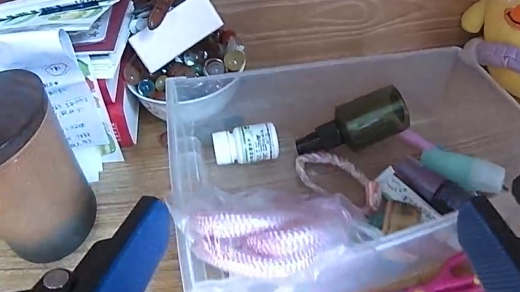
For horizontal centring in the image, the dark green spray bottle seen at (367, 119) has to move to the left.
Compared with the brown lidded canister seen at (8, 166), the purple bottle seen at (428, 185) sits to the right in the photo.
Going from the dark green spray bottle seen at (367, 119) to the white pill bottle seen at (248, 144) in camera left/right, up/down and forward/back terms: 9.3 cm to the left, 1.8 cm down and 1.5 cm back.
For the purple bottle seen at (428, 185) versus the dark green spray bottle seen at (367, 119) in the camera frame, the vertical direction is down.
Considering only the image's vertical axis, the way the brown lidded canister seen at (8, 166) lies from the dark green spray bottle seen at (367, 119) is down.
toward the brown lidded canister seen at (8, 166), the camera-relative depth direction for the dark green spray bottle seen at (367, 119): closer
